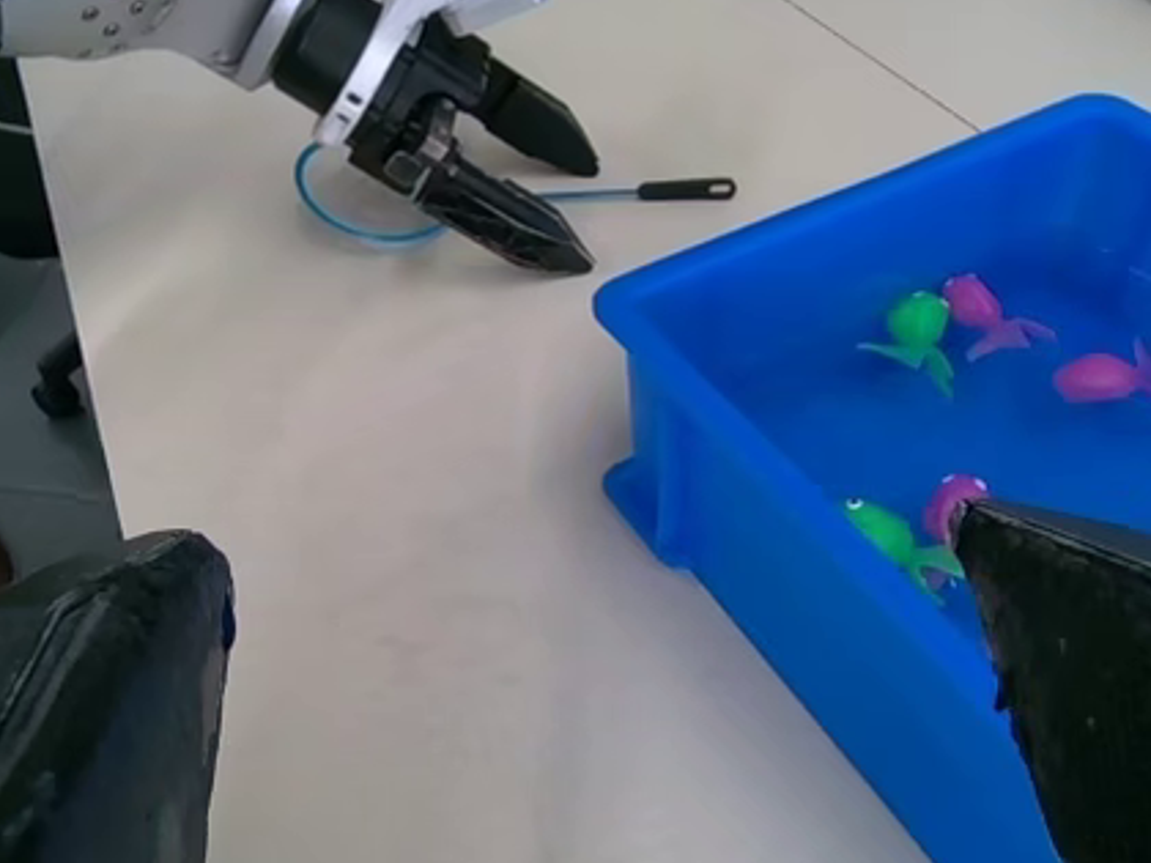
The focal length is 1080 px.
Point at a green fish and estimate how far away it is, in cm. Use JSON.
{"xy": [919, 319], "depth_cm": 33.4}
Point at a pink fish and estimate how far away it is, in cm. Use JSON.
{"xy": [974, 308], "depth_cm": 34.1}
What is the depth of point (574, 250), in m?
0.411
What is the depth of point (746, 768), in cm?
28.1
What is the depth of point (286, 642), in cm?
32.1
